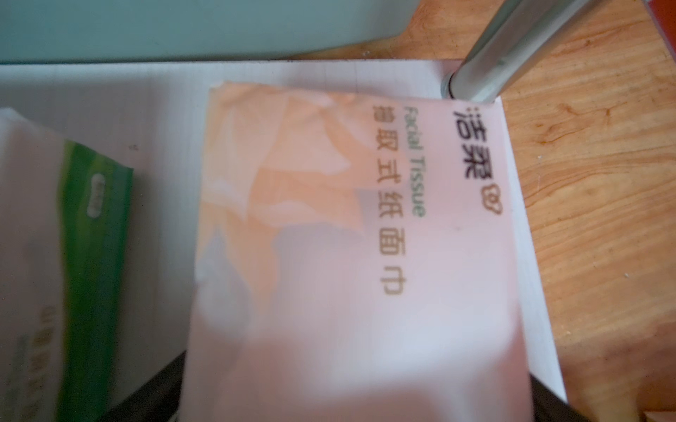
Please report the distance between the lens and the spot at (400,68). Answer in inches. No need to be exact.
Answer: 5 in
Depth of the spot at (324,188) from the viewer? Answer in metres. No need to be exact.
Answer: 0.06 m
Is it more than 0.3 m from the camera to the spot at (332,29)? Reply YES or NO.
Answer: NO
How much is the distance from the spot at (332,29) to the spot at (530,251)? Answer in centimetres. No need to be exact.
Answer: 19 cm
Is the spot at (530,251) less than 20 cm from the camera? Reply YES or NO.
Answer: YES
